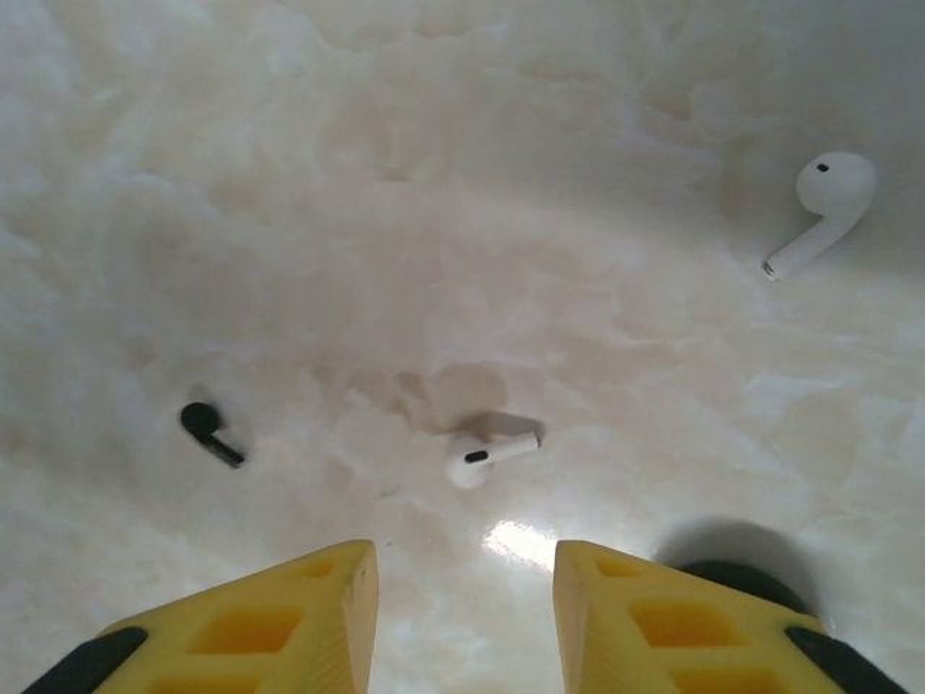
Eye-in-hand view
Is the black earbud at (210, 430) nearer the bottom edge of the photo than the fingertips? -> no
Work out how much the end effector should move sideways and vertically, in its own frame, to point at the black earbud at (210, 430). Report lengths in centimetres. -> left by 10.2, down by 5.6
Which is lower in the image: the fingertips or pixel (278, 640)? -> pixel (278, 640)
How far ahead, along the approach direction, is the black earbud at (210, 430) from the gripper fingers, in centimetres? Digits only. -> 12.5
